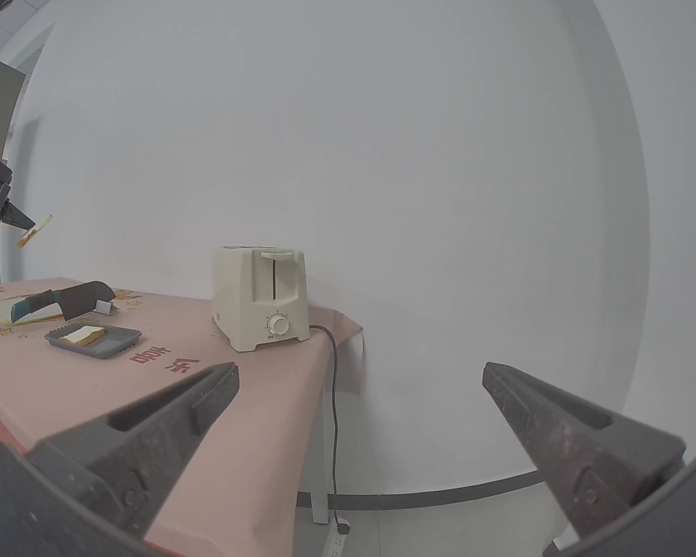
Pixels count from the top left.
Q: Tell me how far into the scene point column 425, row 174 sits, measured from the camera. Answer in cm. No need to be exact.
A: about 66 centimetres
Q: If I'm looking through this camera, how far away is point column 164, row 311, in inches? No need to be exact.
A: about 23 inches
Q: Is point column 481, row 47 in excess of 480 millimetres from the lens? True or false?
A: true
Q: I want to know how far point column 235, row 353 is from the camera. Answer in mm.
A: about 397 millimetres
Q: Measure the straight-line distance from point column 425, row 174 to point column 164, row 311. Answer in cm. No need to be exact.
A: about 76 centimetres
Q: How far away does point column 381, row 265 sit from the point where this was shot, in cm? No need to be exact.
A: about 70 centimetres
